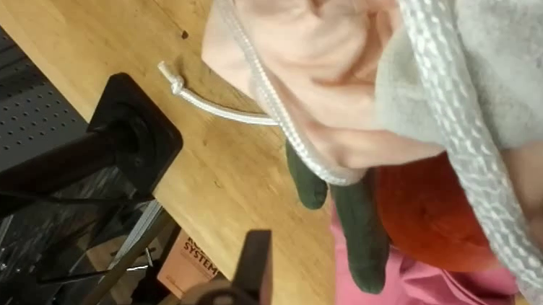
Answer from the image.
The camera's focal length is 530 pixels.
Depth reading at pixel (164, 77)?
Looks like 397 millimetres.
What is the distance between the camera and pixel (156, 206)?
Approximately 1745 millimetres.
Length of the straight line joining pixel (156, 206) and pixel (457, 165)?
Somewhere around 1659 millimetres.
